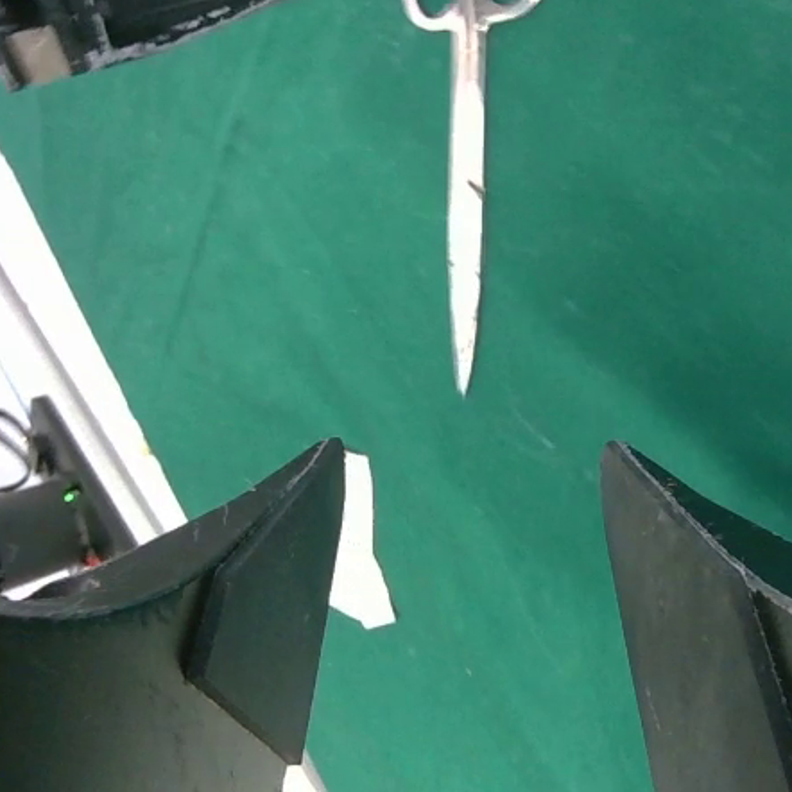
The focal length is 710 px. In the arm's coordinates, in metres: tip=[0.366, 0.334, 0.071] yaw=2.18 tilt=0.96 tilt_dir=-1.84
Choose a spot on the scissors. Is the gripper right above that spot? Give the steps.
Scissors: at (473, 11)
Where the gripper would land: (609, 412)
Error right in the image: about -0.045 m
Error up in the image: about 0.107 m
Image right, in the arm's axes = (cos(yaw), sin(yaw)) = (cos(2.18), sin(2.18)) = (-0.572, 0.820)
Image up, in the arm's axes = (-sin(yaw), cos(yaw)) = (-0.820, -0.572)
Move = error right * image right + error up * image up = -0.045 * (-0.572, 0.820) + 0.107 * (-0.820, -0.572) = (-0.062, -0.098) m
Target = tip + move = (0.366, 0.334) + (-0.062, -0.098) = (0.304, 0.236) m
Length of the move = sqrt((-0.062)^2 + (-0.098)^2) = 0.116 m
Lined up (within 0.02 m)? 0.116 >= 0.02, so no
